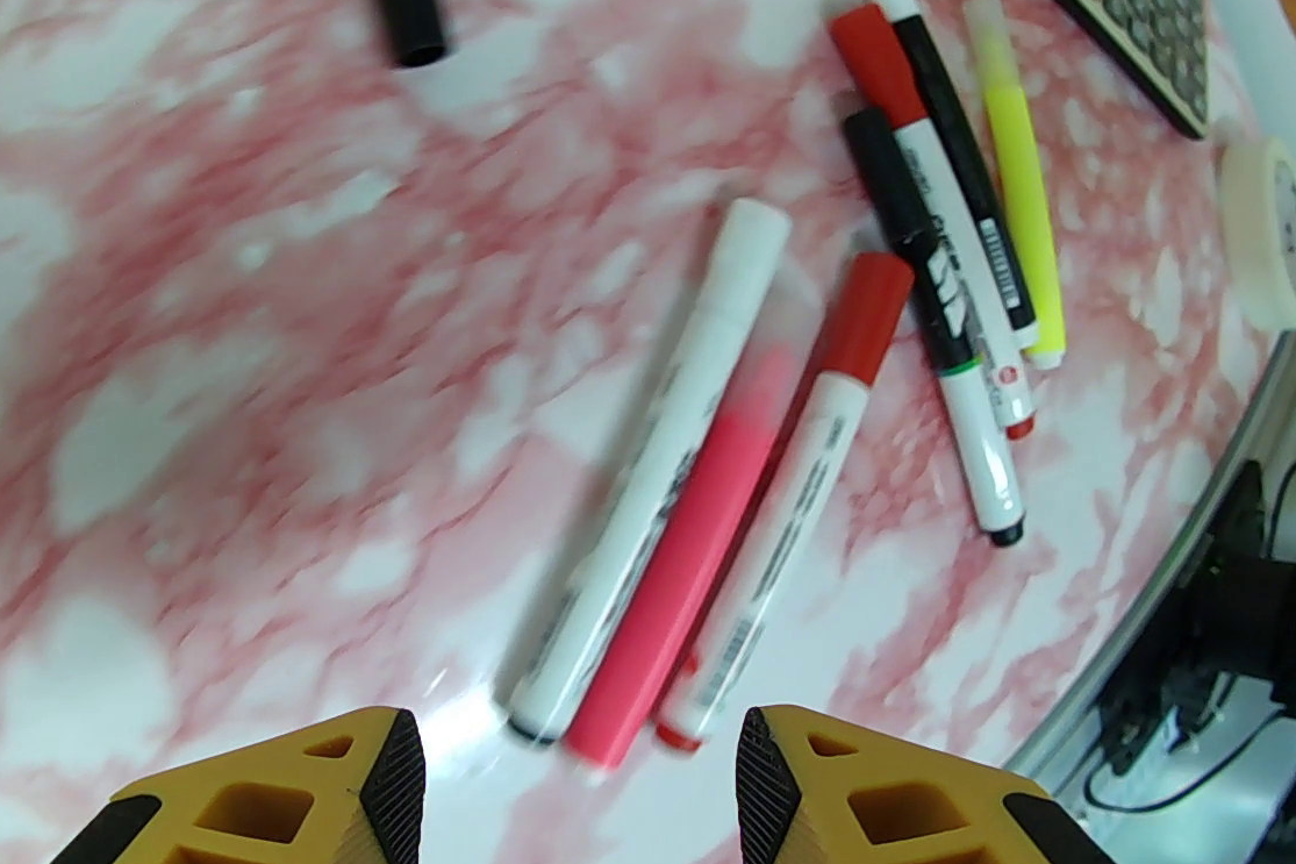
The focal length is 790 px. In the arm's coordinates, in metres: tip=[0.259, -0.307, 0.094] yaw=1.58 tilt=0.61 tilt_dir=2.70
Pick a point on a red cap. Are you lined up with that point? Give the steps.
Red cap: pixel (870, 307)
Where the gripper would land, going straight down: (427, 577)
Error right in the picture ≈ 0.115 m
Error up in the picture ≈ 0.065 m
Picture right, in the arm's axes = (cos(yaw), sin(yaw)) = (cos(1.58), sin(1.58)) = (-0.009, 1.000)
Picture up, in the arm's axes = (-sin(yaw), cos(yaw)) = (-1.000, -0.009)
Move = error right × picture right + error up × picture up = 0.115 × (-0.009, 1.000) + 0.065 × (-1.000, -0.009) = (-0.066, 0.114) m
New position = tip + move = (0.259, -0.307) + (-0.066, 0.114) = (0.193, -0.193) m
Distance to move = √((-0.066)² + 0.114²) = 0.132 m
Lined up (within 0.02 m)? 0.132 ≥ 0.02, so no
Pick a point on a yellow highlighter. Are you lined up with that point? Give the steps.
Yellow highlighter: pixel (1024, 195)
Where the gripper would land, going straight down: (427, 577)
Error right in the picture ≈ 0.192 m
Error up in the picture ≈ 0.107 m
Picture right, in the arm's axes = (cos(yaw), sin(yaw)) = (cos(1.58), sin(1.58)) = (-0.009, 1.000)
Picture up, in the arm's axes = (-sin(yaw), cos(yaw)) = (-1.000, -0.009)
Move = error right × picture right + error up × picture up = 0.192 × (-0.009, 1.000) + 0.107 × (-1.000, -0.009) = (-0.109, 0.191) m
New position = tip + move = (0.259, -0.307) + (-0.109, 0.191) = (0.150, -0.116) m
Distance to move = √((-0.109)² + 0.191²) = 0.220 m
Lined up (within 0.02 m)? 0.220 ≥ 0.02, so no
